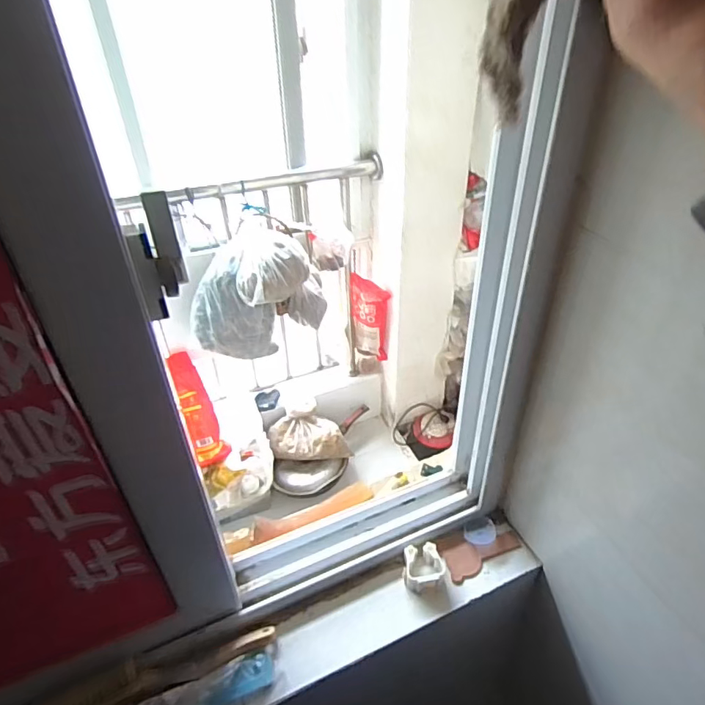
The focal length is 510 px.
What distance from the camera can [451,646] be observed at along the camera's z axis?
1303 millimetres

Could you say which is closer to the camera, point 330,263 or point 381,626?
point 381,626

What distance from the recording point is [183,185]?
1.524m

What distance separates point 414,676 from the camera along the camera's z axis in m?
1.282

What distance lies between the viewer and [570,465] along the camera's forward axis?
0.578 metres

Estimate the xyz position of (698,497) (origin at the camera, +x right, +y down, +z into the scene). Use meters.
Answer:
(0.300, 0.125, 0.423)

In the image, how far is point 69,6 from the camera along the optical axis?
1.238 m

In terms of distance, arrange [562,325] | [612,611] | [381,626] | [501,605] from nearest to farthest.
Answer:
[562,325], [612,611], [381,626], [501,605]

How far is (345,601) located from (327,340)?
145.7 cm

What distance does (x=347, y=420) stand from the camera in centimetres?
219.1

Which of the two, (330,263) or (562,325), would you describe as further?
(330,263)

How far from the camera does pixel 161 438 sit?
1.445ft

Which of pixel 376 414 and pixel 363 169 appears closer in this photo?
pixel 363 169

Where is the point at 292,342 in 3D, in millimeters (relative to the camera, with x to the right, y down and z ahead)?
(-228, -41, 2018)

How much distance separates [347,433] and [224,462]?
0.555 metres

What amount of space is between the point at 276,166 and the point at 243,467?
1027mm

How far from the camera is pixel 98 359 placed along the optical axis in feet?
1.271

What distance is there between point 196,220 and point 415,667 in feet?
4.475

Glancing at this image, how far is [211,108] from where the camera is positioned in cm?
151.7

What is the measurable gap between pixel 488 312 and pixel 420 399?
5.464ft

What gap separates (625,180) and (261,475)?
1690 millimetres

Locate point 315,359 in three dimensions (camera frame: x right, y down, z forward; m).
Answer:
(-0.144, 0.023, 2.079)

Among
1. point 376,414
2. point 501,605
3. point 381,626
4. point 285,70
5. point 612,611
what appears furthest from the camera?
point 376,414
